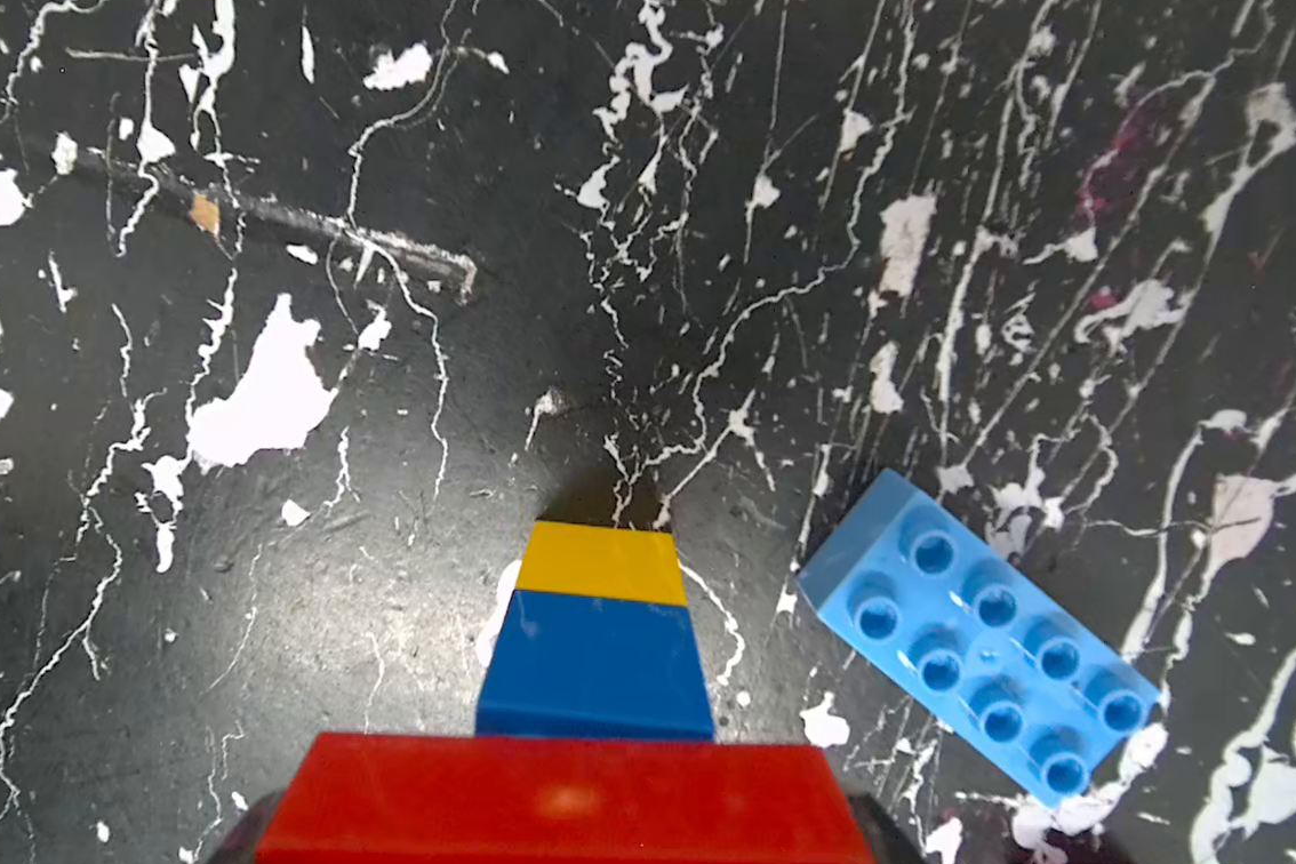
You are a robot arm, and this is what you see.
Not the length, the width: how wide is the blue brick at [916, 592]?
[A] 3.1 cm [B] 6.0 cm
[A] 3.1 cm
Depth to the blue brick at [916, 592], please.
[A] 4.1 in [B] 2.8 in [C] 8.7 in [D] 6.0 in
[D] 6.0 in
